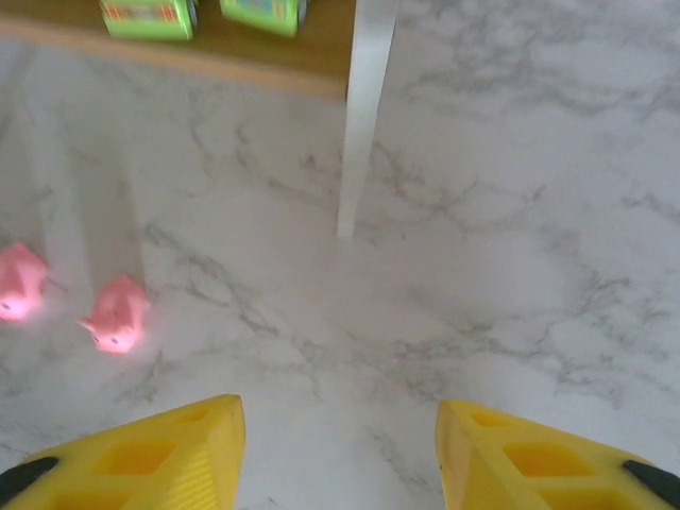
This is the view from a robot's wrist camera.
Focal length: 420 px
Prompt: For someone facing the lens head-on, which arm, left or right, would have to reach across their body to touch the pink toy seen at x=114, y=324?
Response: left

Prompt: Would turning the camera left swing it toward or away from the pink toy?
Response: toward

